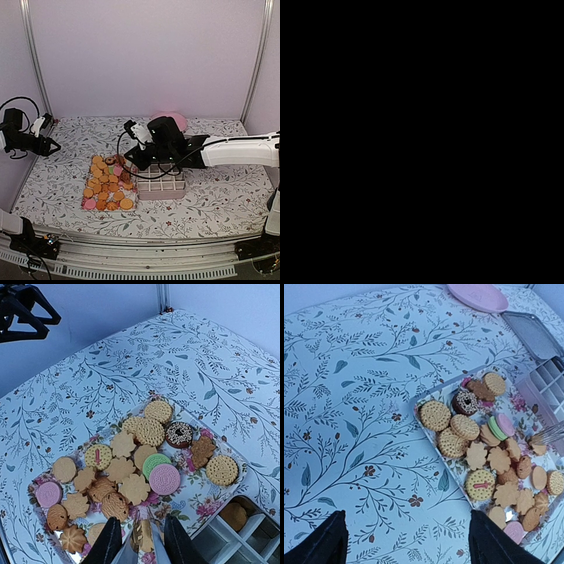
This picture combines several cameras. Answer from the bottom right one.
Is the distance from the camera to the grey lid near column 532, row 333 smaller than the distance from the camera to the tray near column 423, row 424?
no

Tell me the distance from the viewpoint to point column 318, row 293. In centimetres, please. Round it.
33 cm

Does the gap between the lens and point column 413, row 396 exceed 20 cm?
yes

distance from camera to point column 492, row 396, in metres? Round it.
0.34 m

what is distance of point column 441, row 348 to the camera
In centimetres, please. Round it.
37 cm

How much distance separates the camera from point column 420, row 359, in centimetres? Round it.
35 cm

